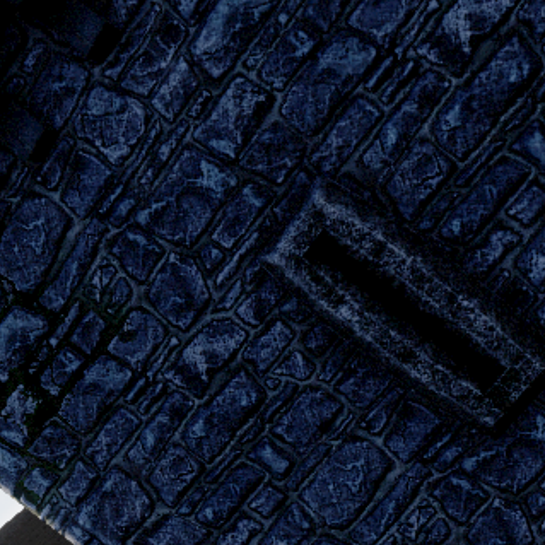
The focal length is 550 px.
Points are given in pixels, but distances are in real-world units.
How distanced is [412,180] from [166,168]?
2.08 metres

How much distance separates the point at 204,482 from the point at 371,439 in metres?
1.65

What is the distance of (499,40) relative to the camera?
412 centimetres

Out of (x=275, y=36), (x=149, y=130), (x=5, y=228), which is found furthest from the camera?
(x=5, y=228)

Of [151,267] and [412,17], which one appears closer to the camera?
[412,17]

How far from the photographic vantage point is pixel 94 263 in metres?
5.09

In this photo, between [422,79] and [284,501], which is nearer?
[422,79]

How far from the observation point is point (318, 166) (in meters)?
4.54

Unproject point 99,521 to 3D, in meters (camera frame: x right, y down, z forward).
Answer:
(-1.68, 2.47, 5.45)

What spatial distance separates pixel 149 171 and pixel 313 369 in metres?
2.23

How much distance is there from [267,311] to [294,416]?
983 millimetres

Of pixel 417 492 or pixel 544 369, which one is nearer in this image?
pixel 544 369

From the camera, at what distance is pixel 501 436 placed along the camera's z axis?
450cm

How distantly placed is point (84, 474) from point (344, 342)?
114 inches

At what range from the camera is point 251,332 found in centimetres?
485

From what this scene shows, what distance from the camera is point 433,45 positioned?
423 centimetres

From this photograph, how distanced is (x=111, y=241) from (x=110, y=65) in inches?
58.0

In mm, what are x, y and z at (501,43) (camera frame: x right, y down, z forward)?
(1758, -1742, 4125)

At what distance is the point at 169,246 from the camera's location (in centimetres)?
492

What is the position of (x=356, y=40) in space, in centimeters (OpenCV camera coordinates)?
(67, -182, 435)

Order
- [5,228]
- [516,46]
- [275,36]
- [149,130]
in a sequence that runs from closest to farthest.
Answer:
[516,46], [275,36], [149,130], [5,228]

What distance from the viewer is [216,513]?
17.0 feet

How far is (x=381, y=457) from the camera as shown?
15.6 feet
